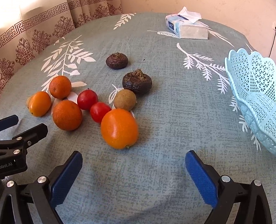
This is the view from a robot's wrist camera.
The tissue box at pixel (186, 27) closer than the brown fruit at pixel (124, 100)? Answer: No
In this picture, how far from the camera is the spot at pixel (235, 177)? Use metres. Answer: The spot at pixel (235, 177) sits about 0.094 metres away.
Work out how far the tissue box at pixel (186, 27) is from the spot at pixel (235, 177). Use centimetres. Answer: About 33.4 centimetres apart.
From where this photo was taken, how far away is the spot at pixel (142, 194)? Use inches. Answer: 3.8 inches or so.
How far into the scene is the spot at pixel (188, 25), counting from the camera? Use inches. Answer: The depth is 10.2 inches.
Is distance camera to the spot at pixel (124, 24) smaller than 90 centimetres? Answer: Yes
